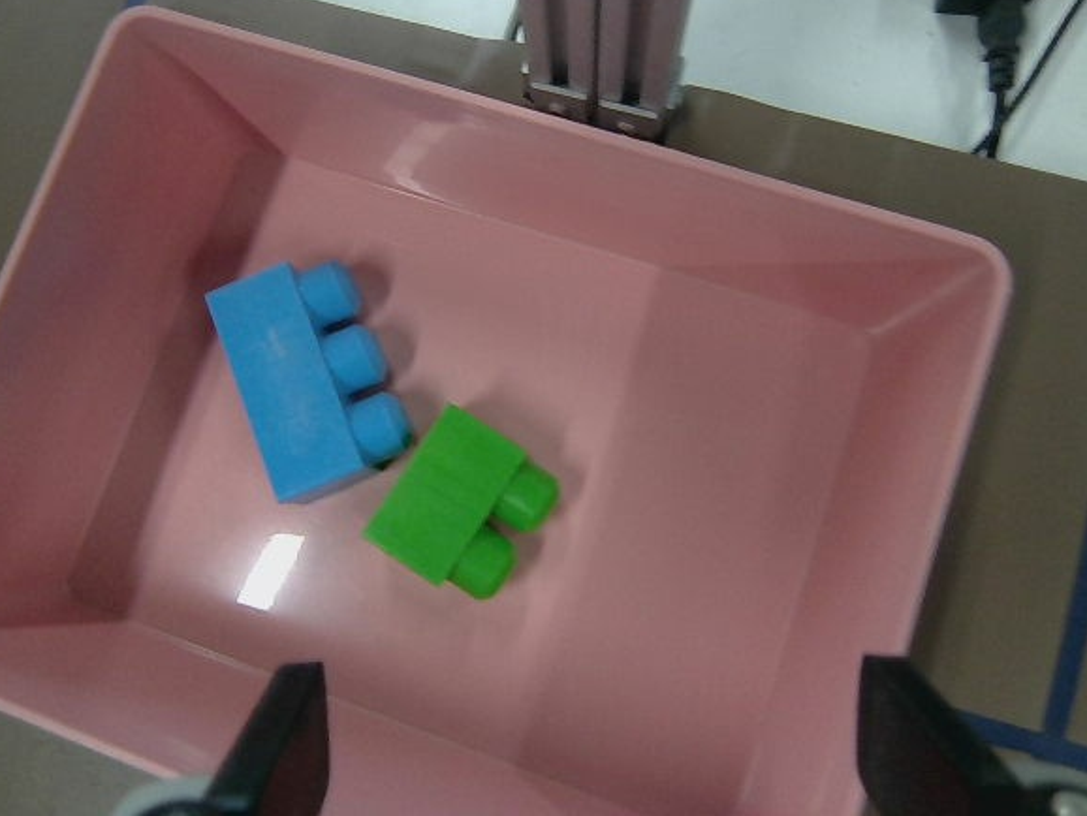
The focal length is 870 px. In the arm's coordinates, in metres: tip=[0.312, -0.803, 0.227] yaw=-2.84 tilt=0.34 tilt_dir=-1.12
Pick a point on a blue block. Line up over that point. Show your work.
Blue block: pixel (307, 365)
Where the gripper would land: (582, 617)
Offset right in the image ≈ -0.110 m
Offset up in the image ≈ 0.102 m
Image right, in the arm's axes = (cos(yaw), sin(yaw)) = (cos(-2.84), sin(-2.84)) = (-0.955, -0.297)
Image up, in the arm's axes = (-sin(yaw), cos(yaw)) = (0.297, -0.955)
Move = offset right × image right + offset up × image up = -0.110 × (-0.955, -0.297) + 0.102 × (0.297, -0.955) = (0.135, -0.065) m
Target = tip + move = (0.312, -0.803) + (0.135, -0.065) = (0.447, -0.868) m
Distance to move = √(0.135² + (-0.065)²) = 0.150 m
Already lined up (within 0.02 m)? 0.150 ≥ 0.02, so no
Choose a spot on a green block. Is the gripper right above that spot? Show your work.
Green block: pixel (467, 478)
Where the gripper would land: (582, 617)
Offset right in the image ≈ -0.044 m
Offset up in the image ≈ 0.056 m
Image right, in the arm's axes = (cos(yaw), sin(yaw)) = (cos(-2.84), sin(-2.84)) = (-0.955, -0.297)
Image up, in the arm's axes = (-sin(yaw), cos(yaw)) = (0.297, -0.955)
Move = offset right × image right + offset up × image up = -0.044 × (-0.955, -0.297) + 0.056 × (0.297, -0.955) = (0.059, -0.040) m
Target = tip + move = (0.312, -0.803) + (0.059, -0.040) = (0.371, -0.843) m
Distance to move = √(0.059² + (-0.040)²) = 0.071 m
Lined up (within 0.02 m)? 0.071 ≥ 0.02, so no
